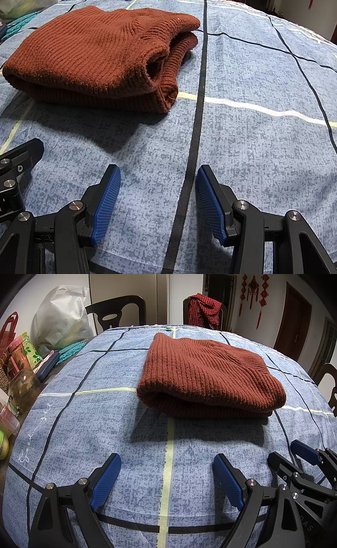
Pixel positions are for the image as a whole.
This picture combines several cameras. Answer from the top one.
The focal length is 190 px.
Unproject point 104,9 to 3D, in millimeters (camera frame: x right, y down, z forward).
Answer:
(-142, -287, 326)

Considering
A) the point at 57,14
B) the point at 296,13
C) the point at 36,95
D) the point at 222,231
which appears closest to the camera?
the point at 222,231

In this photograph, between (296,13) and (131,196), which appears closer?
(131,196)

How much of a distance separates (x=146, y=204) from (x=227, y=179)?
0.058 m

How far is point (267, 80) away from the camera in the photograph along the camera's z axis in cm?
19.3

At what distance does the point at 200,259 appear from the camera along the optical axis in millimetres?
93

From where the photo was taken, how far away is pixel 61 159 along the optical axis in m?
0.125

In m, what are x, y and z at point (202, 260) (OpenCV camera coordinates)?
(0.021, 0.075, 0.093)

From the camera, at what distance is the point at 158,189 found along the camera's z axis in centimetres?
11.8

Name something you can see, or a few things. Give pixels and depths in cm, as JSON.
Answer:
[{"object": "sweater", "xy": [99, 63], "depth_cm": 13.6}]

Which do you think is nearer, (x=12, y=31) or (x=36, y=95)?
(x=36, y=95)

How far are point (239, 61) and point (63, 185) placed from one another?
0.759 feet

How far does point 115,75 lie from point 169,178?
0.081 m

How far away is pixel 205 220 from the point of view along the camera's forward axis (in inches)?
4.23

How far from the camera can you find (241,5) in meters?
0.389

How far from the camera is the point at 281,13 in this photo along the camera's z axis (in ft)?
7.260

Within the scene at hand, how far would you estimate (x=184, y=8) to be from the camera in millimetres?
311

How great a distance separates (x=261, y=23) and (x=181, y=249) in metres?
0.421
